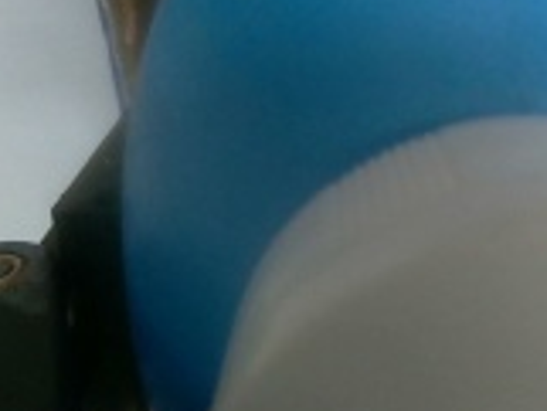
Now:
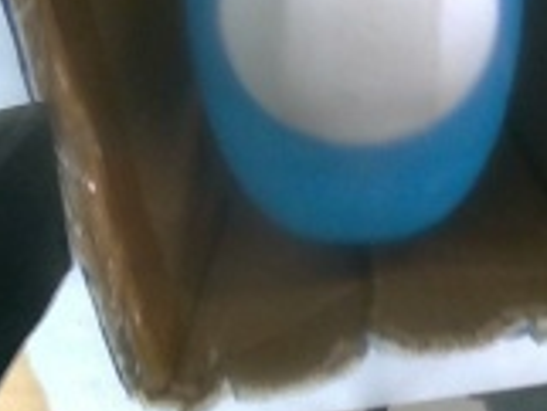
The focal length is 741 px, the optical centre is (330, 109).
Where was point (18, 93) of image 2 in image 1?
[35, 110]
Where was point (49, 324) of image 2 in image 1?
hidden
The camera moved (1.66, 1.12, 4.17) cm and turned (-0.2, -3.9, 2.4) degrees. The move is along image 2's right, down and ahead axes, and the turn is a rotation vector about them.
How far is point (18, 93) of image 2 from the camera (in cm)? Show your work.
In image 1: (35, 110)
Lens distortion: small
With the camera's turn undone = (35, 110) rotated by (0.2, 3.9, -2.4) degrees = (92, 118)
Parallax in x = 92 - 18 = 74 px
Pixels from centre = 92 - 330 = -238 px
Depth = (focal length · move right - pixels from centre · move ahead) / parallax = (741 · 1.66 - (-238) · 4.17) / 74 = (1230.06 - (-992.46)) / 74 = 2222.52 / 74 = 30.0 cm
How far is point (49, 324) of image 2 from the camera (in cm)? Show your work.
In image 1: hidden, so can't triangulate
Depth by eye ≈ 32.7 cm
